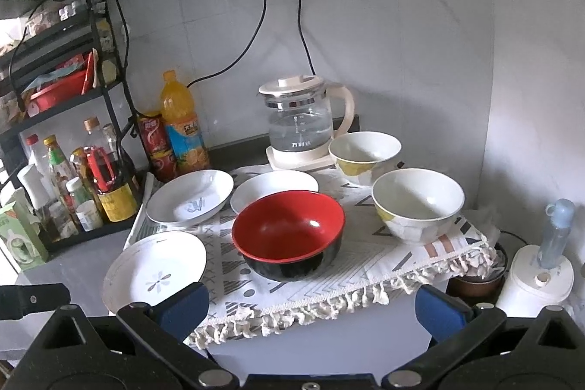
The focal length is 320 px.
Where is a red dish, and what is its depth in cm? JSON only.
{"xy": [293, 226], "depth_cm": 52.8}
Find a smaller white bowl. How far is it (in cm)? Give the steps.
Location: (278, 181)
Edge pixels: (231, 199), (313, 176)
Size in pixels = sqrt((313 - 231)^2 + (199 - 176)^2) = 85 px
Physical size: about 17.1 cm
Distance = focal length * physical size / size in pixels = 320 * 17.1 / 85 = 64.4 cm
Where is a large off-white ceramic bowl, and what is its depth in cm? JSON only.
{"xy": [420, 205], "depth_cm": 55.9}
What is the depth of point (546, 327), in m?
0.066
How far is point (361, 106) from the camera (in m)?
0.876
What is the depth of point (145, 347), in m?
0.066
